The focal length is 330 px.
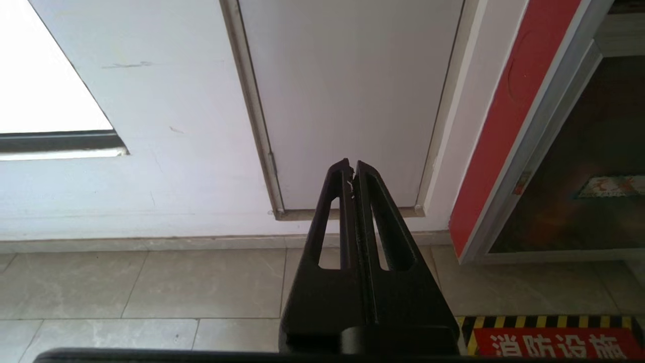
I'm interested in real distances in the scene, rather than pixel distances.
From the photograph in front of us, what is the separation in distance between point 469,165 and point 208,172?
83.5 cm

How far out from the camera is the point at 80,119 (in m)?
1.012

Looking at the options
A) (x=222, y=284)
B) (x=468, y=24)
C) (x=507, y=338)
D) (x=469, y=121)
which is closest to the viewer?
(x=468, y=24)

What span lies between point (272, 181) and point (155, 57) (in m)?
0.514

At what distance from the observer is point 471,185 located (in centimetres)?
101.5

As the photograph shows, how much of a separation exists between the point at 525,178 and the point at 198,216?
1.076 m

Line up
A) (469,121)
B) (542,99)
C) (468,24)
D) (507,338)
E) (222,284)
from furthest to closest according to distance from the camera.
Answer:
(222,284)
(507,338)
(469,121)
(468,24)
(542,99)

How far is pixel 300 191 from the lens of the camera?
3.887 ft

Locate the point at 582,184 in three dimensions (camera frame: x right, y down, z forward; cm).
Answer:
(67.0, 0.8, 83.7)

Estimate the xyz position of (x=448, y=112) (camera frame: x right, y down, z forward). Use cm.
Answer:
(35.8, -19.9, 93.7)

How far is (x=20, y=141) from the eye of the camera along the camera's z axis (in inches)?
41.52

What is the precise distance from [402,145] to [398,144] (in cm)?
1.4

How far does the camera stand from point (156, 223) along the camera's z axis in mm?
1277

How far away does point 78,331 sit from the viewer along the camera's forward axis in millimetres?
1178

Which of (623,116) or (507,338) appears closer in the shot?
(623,116)

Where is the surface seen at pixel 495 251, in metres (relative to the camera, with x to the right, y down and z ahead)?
(0.565, 0.229, 1.066)

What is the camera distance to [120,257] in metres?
1.369

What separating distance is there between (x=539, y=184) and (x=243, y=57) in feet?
2.702

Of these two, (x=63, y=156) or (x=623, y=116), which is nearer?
(x=623, y=116)

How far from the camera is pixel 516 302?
45.78 inches

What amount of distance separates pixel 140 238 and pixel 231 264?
39.9 centimetres

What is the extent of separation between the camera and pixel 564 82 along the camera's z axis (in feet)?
2.077

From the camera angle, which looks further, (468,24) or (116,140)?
(116,140)
